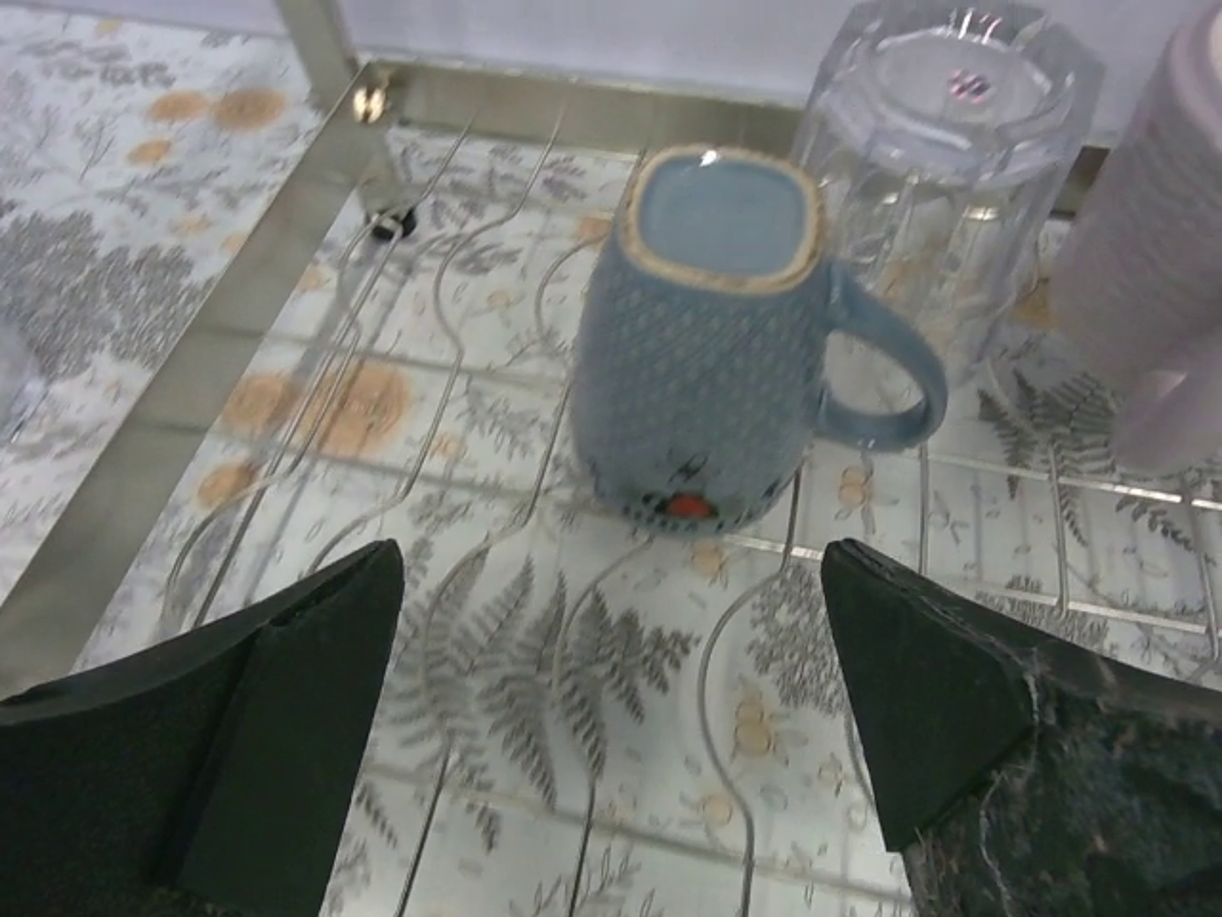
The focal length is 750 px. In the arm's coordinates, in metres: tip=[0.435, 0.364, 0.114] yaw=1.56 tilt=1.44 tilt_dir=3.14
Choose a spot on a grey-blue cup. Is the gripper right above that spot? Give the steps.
Grey-blue cup: at (703, 344)
Going straight down, the gripper lands at: (629, 702)
Gap right in the image ~ 0.020 m
Gap up in the image ~ 0.038 m
Image right, in the arm's axes = (cos(yaw), sin(yaw)) = (cos(1.56), sin(1.56)) = (0.011, 1.000)
Image up, in the arm's axes = (-sin(yaw), cos(yaw)) = (-1.000, 0.011)
Move = gap right * image right + gap up * image up = 0.020 * (0.011, 1.000) + 0.038 * (-1.000, 0.011) = (-0.038, 0.020) m
Target = tip + move = (0.435, 0.364) + (-0.038, 0.020) = (0.397, 0.384) m
Length of the move = sqrt((-0.038)**2 + 0.020**2) = 0.043 m
Lined up (within 0.02 m)? 0.043 >= 0.02, so no
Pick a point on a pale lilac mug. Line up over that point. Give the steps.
Pale lilac mug: at (1156, 268)
Going straight down, the gripper lands at: (629, 702)
Gap right in the image ~ 0.144 m
Gap up in the image ~ 0.088 m
Image right, in the arm's axes = (cos(yaw), sin(yaw)) = (cos(1.56), sin(1.56)) = (0.011, 1.000)
Image up, in the arm's axes = (-sin(yaw), cos(yaw)) = (-1.000, 0.011)
Move = gap right * image right + gap up * image up = 0.144 * (0.011, 1.000) + 0.088 * (-1.000, 0.011) = (-0.086, 0.145) m
Target = tip + move = (0.435, 0.364) + (-0.086, 0.145) = (0.349, 0.509) m
Length of the move = sqrt((-0.086)**2 + 0.145**2) = 0.169 m
Lined up already (within 0.02 m)? 0.169 >= 0.02, so no
